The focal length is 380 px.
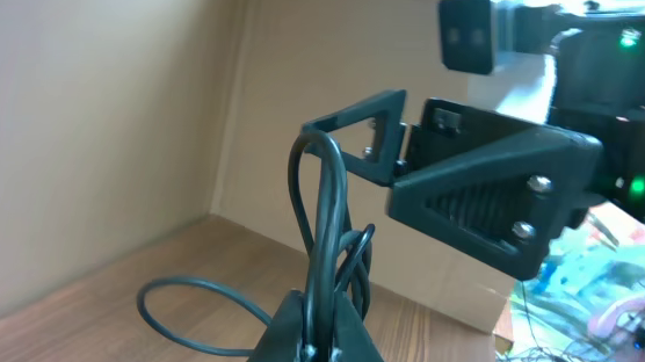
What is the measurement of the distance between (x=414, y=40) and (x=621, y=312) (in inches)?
89.36

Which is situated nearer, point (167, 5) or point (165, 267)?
point (167, 5)

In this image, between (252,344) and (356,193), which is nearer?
(252,344)

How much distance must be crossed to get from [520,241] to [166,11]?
2.470 feet

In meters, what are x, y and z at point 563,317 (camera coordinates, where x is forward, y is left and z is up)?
(2.278, -1.459, -0.827)

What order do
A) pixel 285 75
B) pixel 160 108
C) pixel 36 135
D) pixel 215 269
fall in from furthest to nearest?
pixel 285 75, pixel 215 269, pixel 160 108, pixel 36 135

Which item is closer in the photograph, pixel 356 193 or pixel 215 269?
pixel 215 269

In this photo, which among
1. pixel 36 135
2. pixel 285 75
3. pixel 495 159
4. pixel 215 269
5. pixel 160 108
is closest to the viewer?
pixel 495 159

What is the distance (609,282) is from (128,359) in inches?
98.59

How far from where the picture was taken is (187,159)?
90.9 centimetres

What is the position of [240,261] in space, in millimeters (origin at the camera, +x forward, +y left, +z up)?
(903, 197, -193)

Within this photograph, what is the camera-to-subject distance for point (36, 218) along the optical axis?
60.9 cm

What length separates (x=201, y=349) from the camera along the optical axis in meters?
0.63

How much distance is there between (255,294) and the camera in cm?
80.6

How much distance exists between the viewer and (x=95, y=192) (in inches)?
27.44

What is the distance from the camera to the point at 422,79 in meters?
0.81

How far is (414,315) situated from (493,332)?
19.1 centimetres

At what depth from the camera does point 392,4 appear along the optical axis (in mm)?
798

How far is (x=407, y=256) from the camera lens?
35.96 inches

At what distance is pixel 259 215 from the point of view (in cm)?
103.7

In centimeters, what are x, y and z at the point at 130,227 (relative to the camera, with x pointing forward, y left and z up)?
(81.0, 41.7, -10.2)

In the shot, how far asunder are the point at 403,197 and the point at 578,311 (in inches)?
105.35
